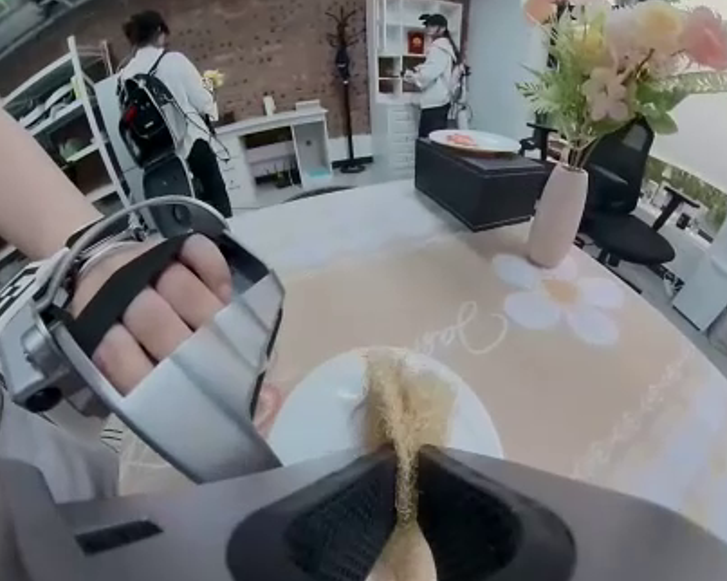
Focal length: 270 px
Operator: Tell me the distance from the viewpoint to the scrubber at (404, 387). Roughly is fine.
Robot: 4 in
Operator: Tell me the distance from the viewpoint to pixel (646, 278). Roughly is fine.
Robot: 49 in
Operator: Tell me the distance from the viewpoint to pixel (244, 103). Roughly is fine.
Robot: 96 in
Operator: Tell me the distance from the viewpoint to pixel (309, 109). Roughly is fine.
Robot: 97 in
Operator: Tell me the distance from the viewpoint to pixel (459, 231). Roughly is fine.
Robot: 15 in
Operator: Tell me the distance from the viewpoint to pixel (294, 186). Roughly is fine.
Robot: 110 in
